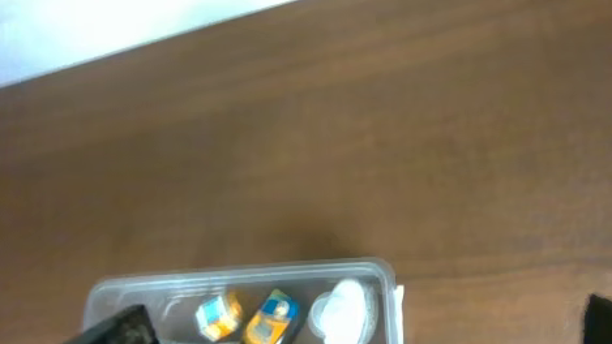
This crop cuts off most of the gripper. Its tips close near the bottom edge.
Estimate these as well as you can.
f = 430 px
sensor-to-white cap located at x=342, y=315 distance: 35 cm
